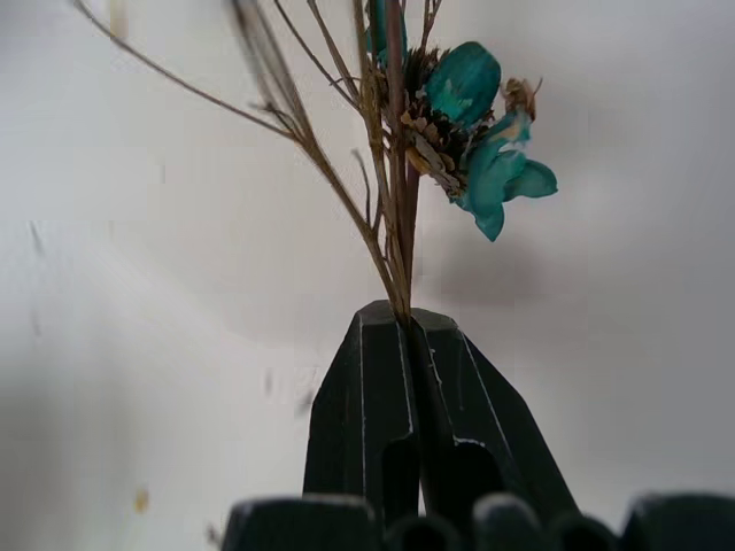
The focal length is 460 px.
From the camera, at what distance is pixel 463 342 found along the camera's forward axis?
0.077 m

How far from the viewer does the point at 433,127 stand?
0.308 feet

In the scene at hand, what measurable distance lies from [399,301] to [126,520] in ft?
0.483

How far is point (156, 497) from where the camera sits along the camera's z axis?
16.4 centimetres

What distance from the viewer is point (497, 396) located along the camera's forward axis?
68 millimetres

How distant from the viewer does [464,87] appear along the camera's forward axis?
92 mm

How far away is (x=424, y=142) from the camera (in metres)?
0.095

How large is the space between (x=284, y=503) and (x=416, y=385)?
0.031 m

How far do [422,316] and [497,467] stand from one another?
3.3 cm

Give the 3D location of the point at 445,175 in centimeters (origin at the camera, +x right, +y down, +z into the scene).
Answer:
(1.8, -2.2, 9.8)

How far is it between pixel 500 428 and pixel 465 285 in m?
0.073

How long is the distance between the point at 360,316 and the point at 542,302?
0.236ft

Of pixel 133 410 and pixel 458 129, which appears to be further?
pixel 133 410

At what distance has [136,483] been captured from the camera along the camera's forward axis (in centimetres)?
16.5

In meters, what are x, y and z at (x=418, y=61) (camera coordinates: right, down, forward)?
(0.012, -0.045, 0.094)

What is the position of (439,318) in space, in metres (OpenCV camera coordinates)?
(0.015, 0.008, 0.086)

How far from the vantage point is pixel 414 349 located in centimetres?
7.9

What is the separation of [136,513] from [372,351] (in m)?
0.145

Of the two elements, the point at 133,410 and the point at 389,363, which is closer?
the point at 389,363

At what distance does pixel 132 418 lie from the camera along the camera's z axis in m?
0.166
